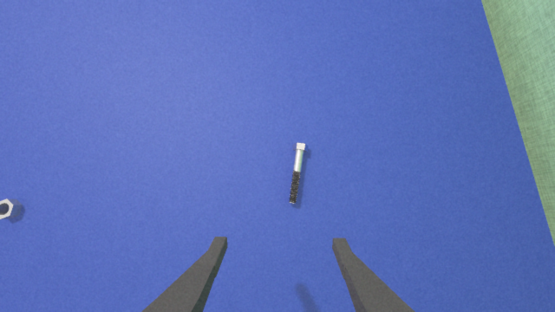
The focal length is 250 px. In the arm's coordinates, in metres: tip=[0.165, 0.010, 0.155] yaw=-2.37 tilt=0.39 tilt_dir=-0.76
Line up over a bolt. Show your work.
Bolt: at (297, 169)
Where the gripper would land: (281, 228)
Gap right in the picture ~ 0.014 m
Gap up in the picture ~ 0.053 m
Picture right, in the arm's axes = (cos(yaw), sin(yaw)) = (cos(-2.37), sin(-2.37)) = (-0.717, -0.697)
Picture up, in the arm's axes = (-sin(yaw), cos(yaw)) = (0.697, -0.717)
Move = gap right * picture right + gap up * picture up = 0.014 * (-0.717, -0.697) + 0.053 * (0.697, -0.717) = (0.027, -0.048) m
Target = tip + move = (0.165, 0.010) + (0.027, -0.048) = (0.192, -0.038) m
Length of the move = sqrt(0.027**2 + (-0.048)**2) = 0.055 m
Lined up already (within 0.02 m)? 0.055 >= 0.02, so no
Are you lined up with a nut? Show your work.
Nut: at (12, 210)
Where the gripper would land: (281, 228)
Gap right in the picture ~ -0.243 m
Gap up in the picture ~ 0.014 m
Picture right, in the arm's axes = (cos(yaw), sin(yaw)) = (cos(-2.37), sin(-2.37)) = (-0.717, -0.697)
Picture up, in the arm's axes = (-sin(yaw), cos(yaw)) = (0.697, -0.717)
Move = gap right * picture right + gap up * picture up = -0.243 * (-0.717, -0.697) + 0.014 * (0.697, -0.717) = (0.184, 0.159) m
Target = tip + move = (0.165, 0.010) + (0.184, 0.159) = (0.349, 0.169) m
Length of the move = sqrt(0.184**2 + 0.159**2) = 0.243 m
Lined up (within 0.02 m)? 0.243 >= 0.02, so no
